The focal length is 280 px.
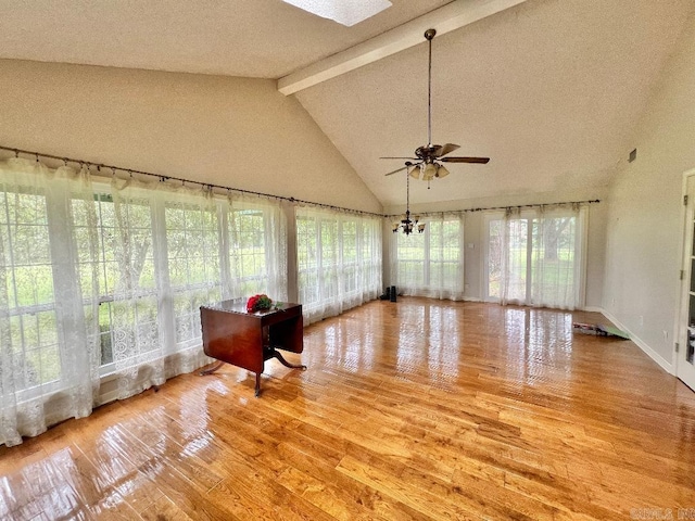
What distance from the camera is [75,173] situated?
7.35ft

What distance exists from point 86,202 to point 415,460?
10.3ft

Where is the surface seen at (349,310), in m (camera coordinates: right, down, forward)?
(0.03, 1.02, 5.69)

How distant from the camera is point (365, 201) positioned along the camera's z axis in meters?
6.32

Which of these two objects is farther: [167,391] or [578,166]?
[578,166]

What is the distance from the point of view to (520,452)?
1828 mm

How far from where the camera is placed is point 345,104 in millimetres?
4145

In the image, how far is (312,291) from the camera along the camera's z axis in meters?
4.84

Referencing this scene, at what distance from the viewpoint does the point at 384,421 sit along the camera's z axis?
7.11 ft

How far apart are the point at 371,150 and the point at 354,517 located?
4.87 meters

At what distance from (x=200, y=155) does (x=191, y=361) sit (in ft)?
7.47

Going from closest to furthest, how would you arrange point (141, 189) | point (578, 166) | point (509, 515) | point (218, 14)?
point (509, 515) → point (218, 14) → point (141, 189) → point (578, 166)

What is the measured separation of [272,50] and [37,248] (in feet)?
8.52

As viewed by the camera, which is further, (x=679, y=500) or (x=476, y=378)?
(x=476, y=378)

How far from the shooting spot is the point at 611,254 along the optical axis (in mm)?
4715

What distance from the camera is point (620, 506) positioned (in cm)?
144

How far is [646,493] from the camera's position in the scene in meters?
1.51

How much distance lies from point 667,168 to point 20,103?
19.2 ft

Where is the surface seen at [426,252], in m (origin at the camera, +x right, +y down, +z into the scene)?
(1.88, -0.19, 6.69)

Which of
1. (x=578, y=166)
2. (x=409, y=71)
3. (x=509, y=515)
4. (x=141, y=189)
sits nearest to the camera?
(x=509, y=515)

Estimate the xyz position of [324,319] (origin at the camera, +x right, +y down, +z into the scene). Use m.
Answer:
(-0.42, 1.07, 5.08)

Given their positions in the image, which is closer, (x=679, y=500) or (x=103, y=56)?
(x=679, y=500)

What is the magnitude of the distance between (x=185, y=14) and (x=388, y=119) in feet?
9.59
